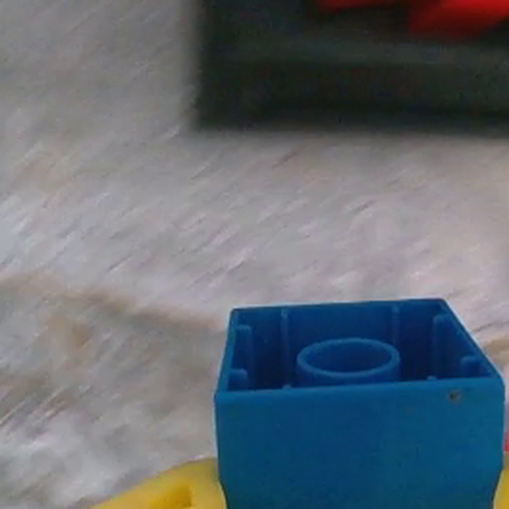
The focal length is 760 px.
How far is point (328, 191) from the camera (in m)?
0.22
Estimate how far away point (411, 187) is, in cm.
22.7
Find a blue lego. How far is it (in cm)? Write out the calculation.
Pixel: (357, 411)
Endpoints: (227, 501), (495, 487)
Size in the image = sqrt((495 - 227)**2 + (501 - 487)**2) = 268 px
Real size ~ 2.9 cm
Depth = focal length * real size / size in the image = 760 * 2.9 / 268 = 8.2 cm
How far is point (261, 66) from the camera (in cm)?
17.2
